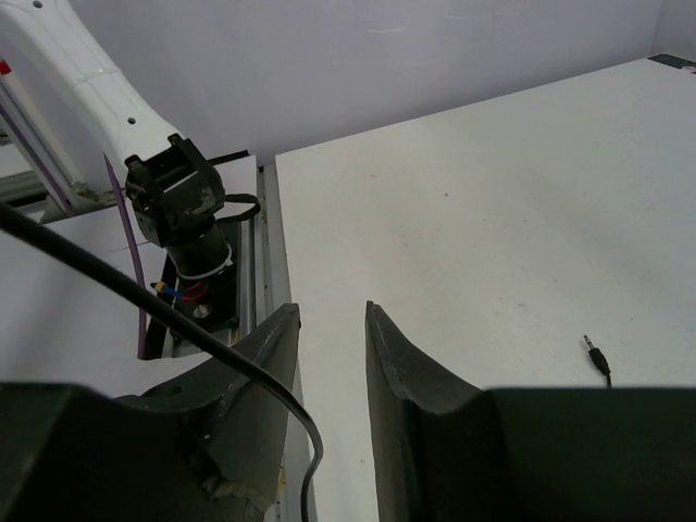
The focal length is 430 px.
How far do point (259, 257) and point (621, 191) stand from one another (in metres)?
0.423

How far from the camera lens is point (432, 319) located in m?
0.382

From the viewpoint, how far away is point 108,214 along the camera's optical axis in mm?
669

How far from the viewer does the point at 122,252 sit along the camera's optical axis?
57.6 cm

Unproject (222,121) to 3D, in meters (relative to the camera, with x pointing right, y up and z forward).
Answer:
(-0.207, 0.241, 0.698)

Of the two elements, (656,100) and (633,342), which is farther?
(656,100)

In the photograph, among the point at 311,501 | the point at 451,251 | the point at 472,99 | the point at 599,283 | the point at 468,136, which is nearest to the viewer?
the point at 311,501

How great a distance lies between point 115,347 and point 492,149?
53.0cm

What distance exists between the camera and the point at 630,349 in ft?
1.053

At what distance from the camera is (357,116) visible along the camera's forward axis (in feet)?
2.402

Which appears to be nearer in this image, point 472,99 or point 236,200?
point 236,200

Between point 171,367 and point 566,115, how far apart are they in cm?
62.6

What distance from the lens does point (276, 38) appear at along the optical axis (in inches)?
25.08

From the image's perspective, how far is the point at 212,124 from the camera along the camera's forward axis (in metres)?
0.697

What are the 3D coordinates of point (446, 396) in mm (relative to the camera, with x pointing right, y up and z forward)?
(17, -22, 73)

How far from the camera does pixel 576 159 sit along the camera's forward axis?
532 mm

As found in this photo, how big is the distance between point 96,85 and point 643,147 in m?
0.613

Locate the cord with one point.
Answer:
[163,315]
